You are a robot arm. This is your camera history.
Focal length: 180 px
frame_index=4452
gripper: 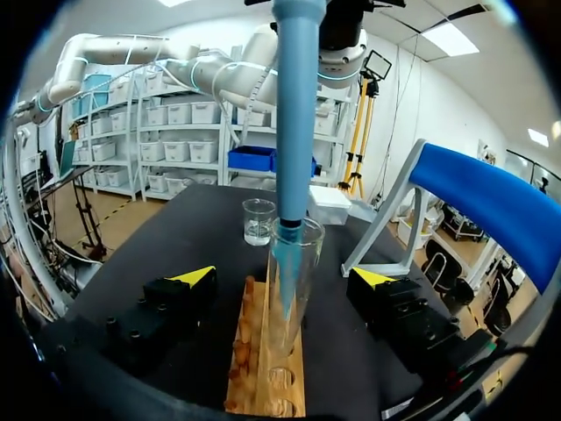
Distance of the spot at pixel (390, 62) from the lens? 108.1 cm
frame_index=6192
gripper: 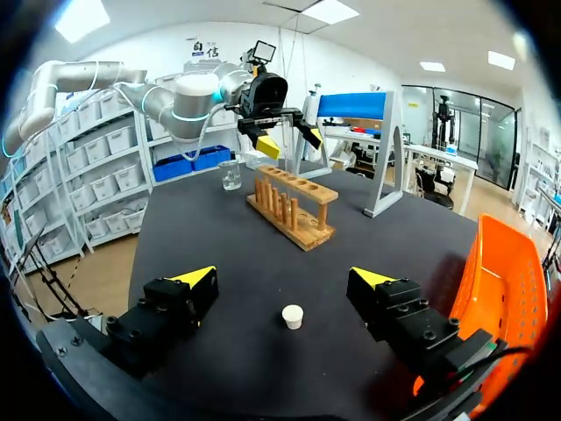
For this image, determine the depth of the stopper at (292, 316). 16.1 cm
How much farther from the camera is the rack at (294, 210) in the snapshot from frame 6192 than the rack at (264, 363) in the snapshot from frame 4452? 19.9 cm
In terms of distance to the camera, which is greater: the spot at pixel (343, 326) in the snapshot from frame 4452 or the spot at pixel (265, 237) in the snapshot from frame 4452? The spot at pixel (265, 237) in the snapshot from frame 4452
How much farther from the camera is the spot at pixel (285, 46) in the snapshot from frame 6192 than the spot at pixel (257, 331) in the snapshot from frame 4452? 196.8 cm
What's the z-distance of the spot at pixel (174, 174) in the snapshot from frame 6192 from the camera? 161.7 cm
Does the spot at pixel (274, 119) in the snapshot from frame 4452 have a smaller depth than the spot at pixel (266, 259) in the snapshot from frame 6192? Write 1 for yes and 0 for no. 0
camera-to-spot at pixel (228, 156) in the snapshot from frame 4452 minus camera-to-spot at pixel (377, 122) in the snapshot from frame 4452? -34.8 cm
